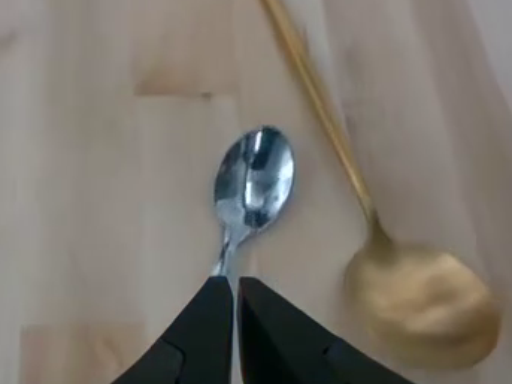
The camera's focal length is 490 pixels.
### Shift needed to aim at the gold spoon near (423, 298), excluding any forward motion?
6.9 cm right, then 2.8 cm down

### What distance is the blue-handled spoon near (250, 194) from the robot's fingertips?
7.7 cm

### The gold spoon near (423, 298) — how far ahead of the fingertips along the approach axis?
4.8 cm

